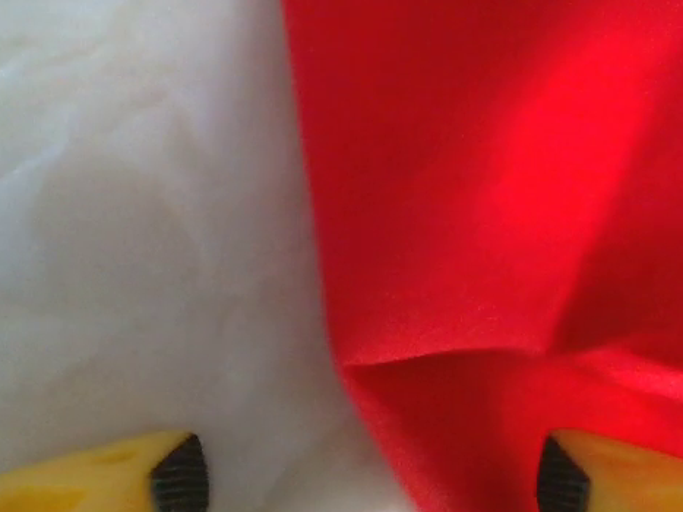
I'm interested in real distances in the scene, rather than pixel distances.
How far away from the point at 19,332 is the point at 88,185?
0.023 meters

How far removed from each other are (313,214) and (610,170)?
53mm

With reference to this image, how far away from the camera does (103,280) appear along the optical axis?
0.288 feet

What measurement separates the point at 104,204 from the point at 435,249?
0.053 metres

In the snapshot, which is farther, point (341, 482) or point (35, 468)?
point (341, 482)

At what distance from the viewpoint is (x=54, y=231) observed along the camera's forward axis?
85mm

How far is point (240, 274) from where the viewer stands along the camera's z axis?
0.312 feet

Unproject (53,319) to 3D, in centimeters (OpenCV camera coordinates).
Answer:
(-4.2, 0.9, 8.6)

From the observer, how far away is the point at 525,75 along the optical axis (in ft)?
0.306

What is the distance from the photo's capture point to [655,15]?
0.095 m

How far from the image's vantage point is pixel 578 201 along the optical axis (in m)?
0.100

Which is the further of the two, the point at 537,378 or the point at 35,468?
the point at 537,378

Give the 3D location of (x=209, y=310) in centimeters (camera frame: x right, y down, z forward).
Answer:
(-2.1, 0.9, 9.4)

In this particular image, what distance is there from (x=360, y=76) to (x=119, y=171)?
40mm

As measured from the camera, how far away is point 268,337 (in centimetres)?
9.7

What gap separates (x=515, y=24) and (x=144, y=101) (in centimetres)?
6.0

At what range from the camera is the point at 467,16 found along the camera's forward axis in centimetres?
9.1

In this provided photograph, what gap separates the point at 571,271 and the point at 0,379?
93 millimetres

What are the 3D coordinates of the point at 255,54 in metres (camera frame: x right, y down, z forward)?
(-0.014, -0.033, 0.094)

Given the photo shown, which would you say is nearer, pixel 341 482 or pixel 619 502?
pixel 619 502

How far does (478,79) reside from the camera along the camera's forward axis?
0.303 ft
